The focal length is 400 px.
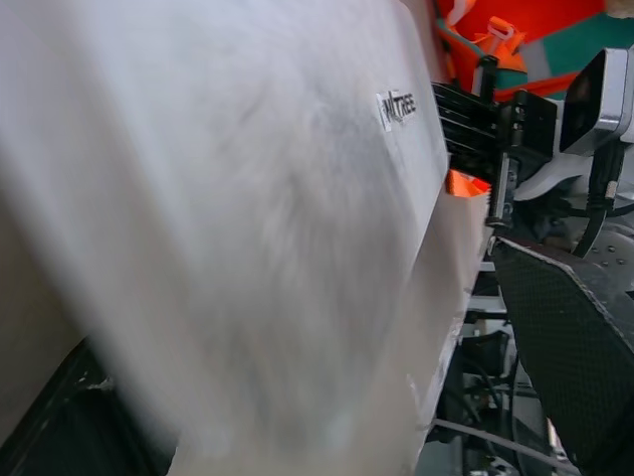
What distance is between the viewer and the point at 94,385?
0.064 meters

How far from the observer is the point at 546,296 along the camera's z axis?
0.246 feet

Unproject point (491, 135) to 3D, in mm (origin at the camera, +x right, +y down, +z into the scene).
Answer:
(105, -62, 236)

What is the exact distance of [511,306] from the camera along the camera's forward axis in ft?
0.282

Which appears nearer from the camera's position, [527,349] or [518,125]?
[527,349]

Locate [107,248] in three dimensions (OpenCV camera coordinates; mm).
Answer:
(-41, 2, 77)

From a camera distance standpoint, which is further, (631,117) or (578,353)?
(631,117)

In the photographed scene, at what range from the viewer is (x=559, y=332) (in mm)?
71

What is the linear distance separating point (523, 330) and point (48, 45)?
110mm

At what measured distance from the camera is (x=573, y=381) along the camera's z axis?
6.7 centimetres

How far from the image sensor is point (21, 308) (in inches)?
2.89

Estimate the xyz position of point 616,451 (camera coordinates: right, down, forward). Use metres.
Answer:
(0.045, 0.032, 0.058)

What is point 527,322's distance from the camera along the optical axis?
0.263ft

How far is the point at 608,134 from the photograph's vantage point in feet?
0.605

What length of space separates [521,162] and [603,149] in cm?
3.9

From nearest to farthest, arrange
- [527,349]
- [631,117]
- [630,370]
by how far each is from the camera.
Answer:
1. [630,370]
2. [527,349]
3. [631,117]

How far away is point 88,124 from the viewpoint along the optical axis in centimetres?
7.9

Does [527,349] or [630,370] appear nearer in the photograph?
[630,370]

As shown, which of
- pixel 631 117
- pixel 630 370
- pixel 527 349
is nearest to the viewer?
pixel 630 370
